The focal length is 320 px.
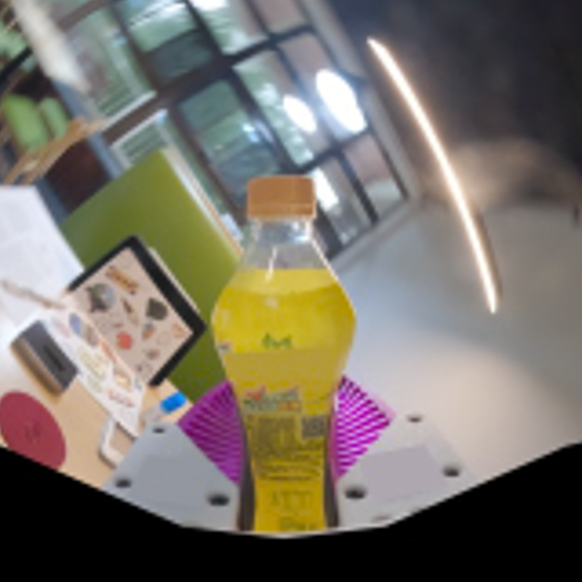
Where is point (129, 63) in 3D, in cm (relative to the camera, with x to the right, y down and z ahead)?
(-145.4, -195.8, 198.9)

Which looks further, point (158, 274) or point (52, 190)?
point (52, 190)

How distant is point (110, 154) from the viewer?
2.295 metres

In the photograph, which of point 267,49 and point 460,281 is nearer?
point 460,281

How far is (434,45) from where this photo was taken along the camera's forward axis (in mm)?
1648

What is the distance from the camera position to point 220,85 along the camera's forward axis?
2.372m

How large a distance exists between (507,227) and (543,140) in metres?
0.730

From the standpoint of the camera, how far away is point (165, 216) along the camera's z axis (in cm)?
102.9

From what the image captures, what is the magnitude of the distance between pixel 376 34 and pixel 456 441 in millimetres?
3035

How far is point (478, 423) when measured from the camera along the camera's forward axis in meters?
1.086

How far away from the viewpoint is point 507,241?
1.813 m

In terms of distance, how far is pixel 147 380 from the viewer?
0.532 metres

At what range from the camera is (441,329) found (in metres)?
1.713

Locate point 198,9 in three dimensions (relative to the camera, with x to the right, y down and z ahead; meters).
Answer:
(-0.863, -2.548, 1.940)

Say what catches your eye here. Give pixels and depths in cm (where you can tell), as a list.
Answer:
- clear plastic bottle (285, 354)
- pink round coaster (30, 423)
- patterned booklet (132, 318): 53.3 cm
- green cabinet (161, 220): 102.8 cm
- orange cap (281, 198)

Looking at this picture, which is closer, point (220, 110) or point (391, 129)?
point (220, 110)

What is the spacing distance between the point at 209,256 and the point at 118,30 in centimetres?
259.7

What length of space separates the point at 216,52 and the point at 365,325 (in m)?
2.667
